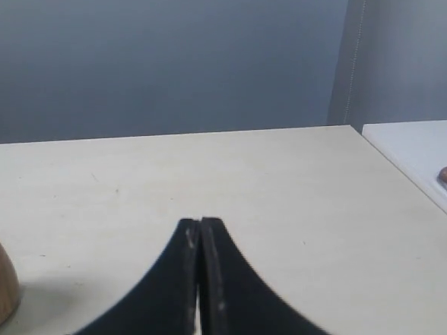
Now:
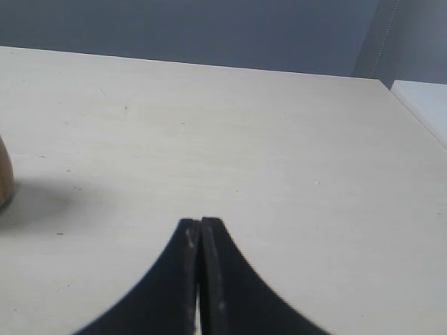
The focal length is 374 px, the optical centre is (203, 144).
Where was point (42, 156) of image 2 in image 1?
[43, 255]
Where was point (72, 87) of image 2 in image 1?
[65, 177]
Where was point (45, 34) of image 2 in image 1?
[36, 121]
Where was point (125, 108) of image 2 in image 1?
[117, 191]
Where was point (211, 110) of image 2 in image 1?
[197, 181]
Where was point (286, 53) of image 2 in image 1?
[264, 106]
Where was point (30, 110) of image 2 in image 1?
[28, 208]
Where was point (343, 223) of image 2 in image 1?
[330, 281]
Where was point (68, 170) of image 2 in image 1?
[68, 266]
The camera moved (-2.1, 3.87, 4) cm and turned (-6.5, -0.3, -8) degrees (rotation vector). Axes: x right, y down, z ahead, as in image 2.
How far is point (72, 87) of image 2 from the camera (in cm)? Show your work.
Same point in image 1: (65, 177)
Lens distortion: small
Without the rotation = (65, 177) rotated by (6.5, 0.3, 8) degrees = (67, 115)
Shift in y = 115 − 87 = 28 px
Pixels from centre = 115 − 144 = -29 px
Depth = (focal length × move down − pixels from centre × move ahead) ÷ shift = (374 × 3.87 − (-29) × 4) ÷ 28 = (1447.38 − (-116)) ÷ 28 = 1563.38 ÷ 28 = 55.8 cm
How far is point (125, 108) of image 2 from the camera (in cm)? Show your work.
Same point in image 1: (117, 191)
Lens distortion: small
Without the rotation = (117, 191) rotated by (6.5, 0.3, 8) degrees = (117, 136)
Shift in y = 136 − 108 = 28 px
Pixels from centre = 136 − 144 = -8 px
Depth = (focal length × move down − pixels from centre × move ahead) ÷ shift = (374 × 3.87 − (-8) × 4) ÷ 28 = (1447.38 − (-32)) ÷ 28 = 1479.38 ÷ 28 = 52.8 cm
